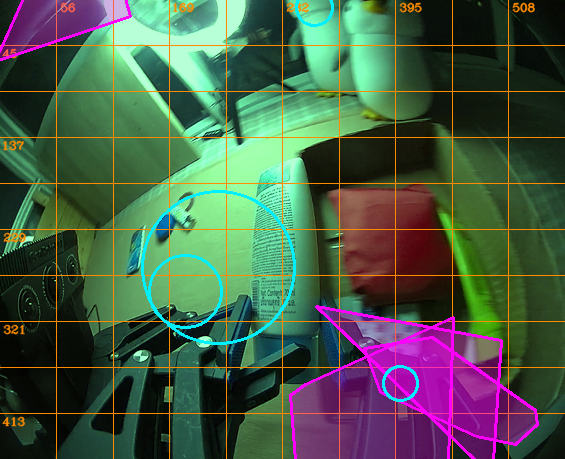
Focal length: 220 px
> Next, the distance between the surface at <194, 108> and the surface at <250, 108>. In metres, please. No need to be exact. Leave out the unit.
0.16
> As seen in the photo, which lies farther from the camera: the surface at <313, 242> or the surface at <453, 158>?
surface at <453, 158>
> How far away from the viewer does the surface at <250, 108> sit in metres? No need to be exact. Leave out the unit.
0.46
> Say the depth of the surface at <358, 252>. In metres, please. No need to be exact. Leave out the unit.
0.17
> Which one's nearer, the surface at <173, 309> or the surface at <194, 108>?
surface at <173, 309>
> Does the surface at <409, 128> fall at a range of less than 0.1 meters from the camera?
Nope.
